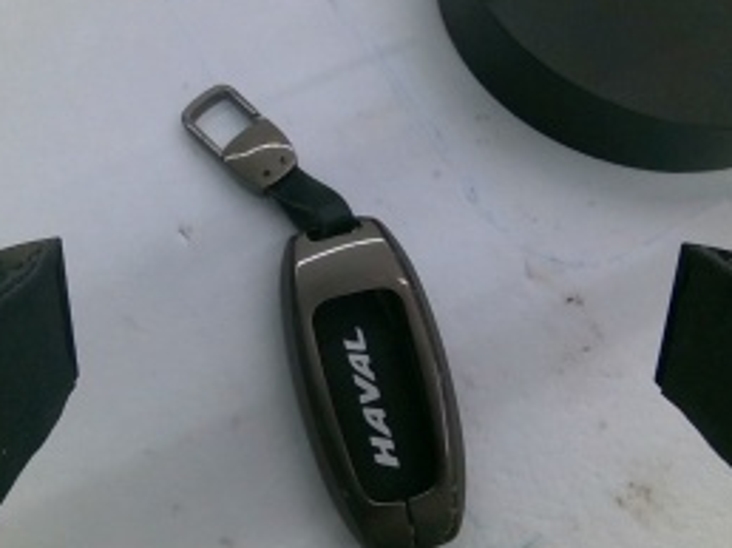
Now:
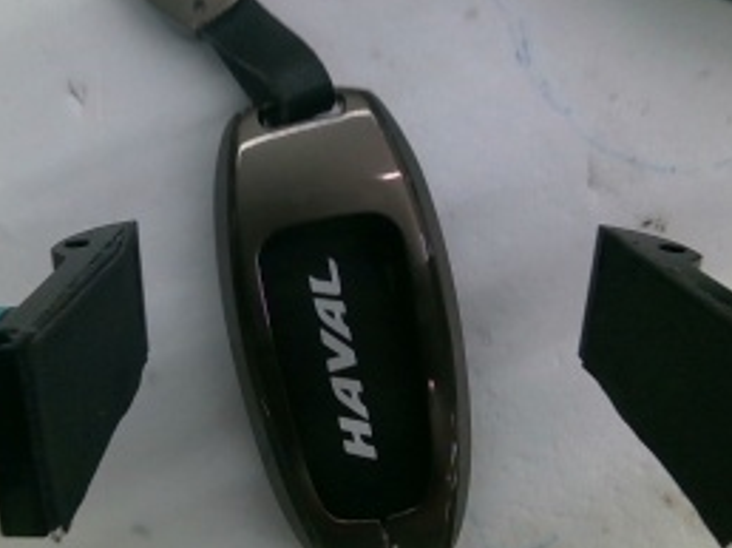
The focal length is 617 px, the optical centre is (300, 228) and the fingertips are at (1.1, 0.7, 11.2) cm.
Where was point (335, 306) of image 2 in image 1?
[363, 358]
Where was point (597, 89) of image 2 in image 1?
[523, 215]
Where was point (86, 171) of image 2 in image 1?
[191, 282]
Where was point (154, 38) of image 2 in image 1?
[235, 198]
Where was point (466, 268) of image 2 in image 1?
[450, 336]
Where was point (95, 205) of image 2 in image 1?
[197, 304]
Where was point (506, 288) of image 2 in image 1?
[479, 348]
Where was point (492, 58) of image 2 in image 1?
[452, 200]
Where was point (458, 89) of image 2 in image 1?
[433, 219]
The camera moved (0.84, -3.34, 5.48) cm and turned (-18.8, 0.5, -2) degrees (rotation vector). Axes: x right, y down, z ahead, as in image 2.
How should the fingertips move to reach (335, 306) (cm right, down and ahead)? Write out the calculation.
Match in image 1: (363, 358)
Lens distortion: small
With the camera's turn undone = (363, 358) rotated by (18.8, -0.5, 2) degrees = (356, 155)
Shift in y = 155 - 306 = -151 px
Pixels from centre = 155 - 228 = -73 px
Depth = (focal length * move down - pixels from centre * move ahead) / shift = (617 * (-3.34) - (-73) * 5.48) / (-151) = (-2060.78 - (-400.04)) / (-151) = -1660.74 / (-151) = 11.0 cm
Right of the camera = (x - centre x) * depth / focal length = (335 - 300) * 11.0 / 617 = 0.6 cm
Down from the camera = (y - centre y) * depth / focal length = (306 - 228) * 11.0 / 617 = 1.4 cm
Offset = (right, down, depth) - fingertips = (0.6, 1.4, 11.0) - (1.1, 0.7, 11.2) = (-0.5, 0.7, -0.2) cm
Between the fingers? yes
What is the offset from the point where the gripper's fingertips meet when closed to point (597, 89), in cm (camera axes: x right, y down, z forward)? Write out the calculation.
Match in image 1: (523, 215)
Lens distortion: small
With the camera's turn undone = (523, 215) rotated by (18.8, -0.5, 2) degrees = (534, 12)
Shift in y = 12 - 89 = -77 px
Pixels from centre = 12 - 228 = -216 px
Depth = (focal length * move down - pixels from centre * move ahead) / shift = (617 * (-3.34) - (-216) * 5.48) / (-77) = (-2060.78 - (-1183.68)) / (-77) = -877.1 / (-77) = 11.4 cm
Right of the camera = (x - centre x) * depth / focal length = (597 - 300) * 11.4 / 617 = 5.5 cm
Down from the camera = (y - centre y) * depth / focal length = (89 - 228) * 11.4 / 617 = -2.6 cm
Offset = (right, down, depth) - fingertips = (5.5, -2.6, 11.4) - (1.1, 0.7, 11.2) = (4.4, -3.3, 0.2) cm
Between the fingers? no
